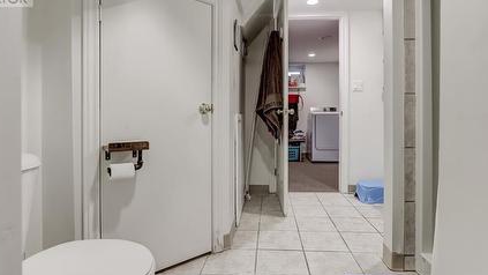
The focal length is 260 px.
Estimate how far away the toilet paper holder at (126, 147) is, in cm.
136.9
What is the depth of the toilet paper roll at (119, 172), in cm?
130.0
